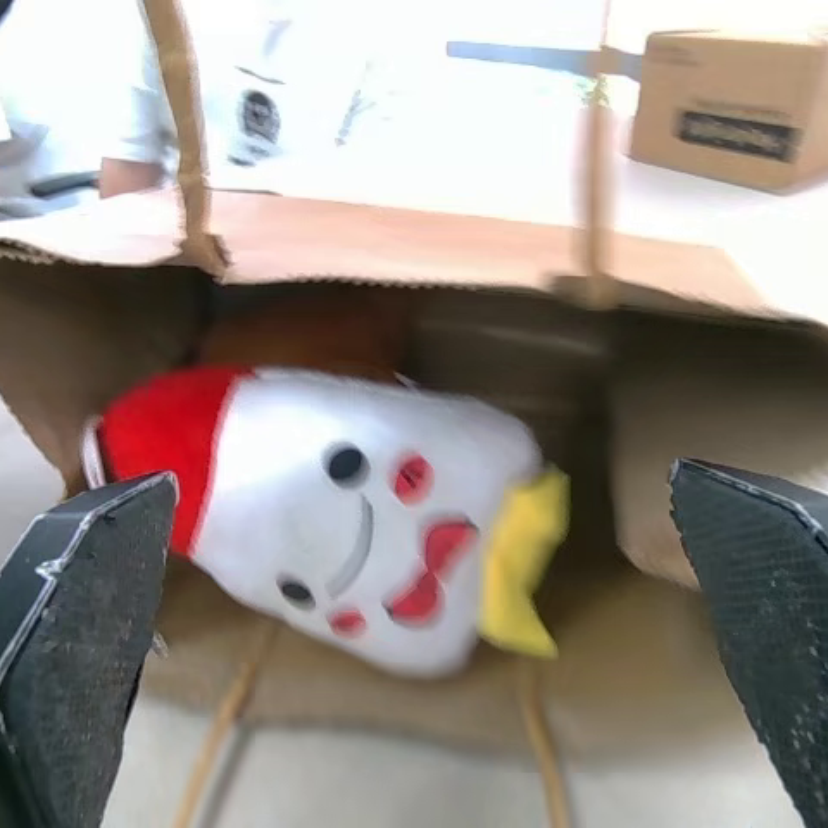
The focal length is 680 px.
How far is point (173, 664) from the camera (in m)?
0.19
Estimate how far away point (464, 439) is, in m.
0.16
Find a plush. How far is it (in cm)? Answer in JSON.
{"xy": [383, 513], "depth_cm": 15.3}
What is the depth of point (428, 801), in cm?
15.3
